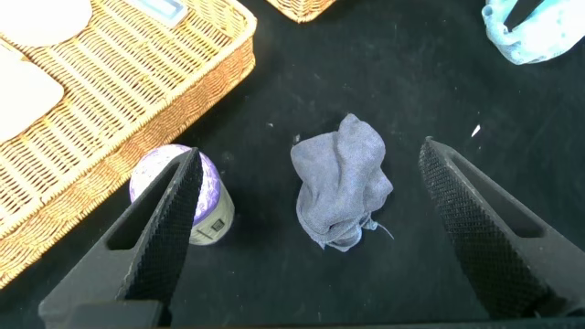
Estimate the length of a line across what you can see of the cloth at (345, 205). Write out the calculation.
Physical size ≈ 11.8 cm
Edge pixels: (332, 131), (353, 245)
Size in pixels = √((353 - 332)² + (245 - 131)²) = 116 px
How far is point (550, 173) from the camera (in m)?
0.362
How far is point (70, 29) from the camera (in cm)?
35.5
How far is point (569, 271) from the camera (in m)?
0.067
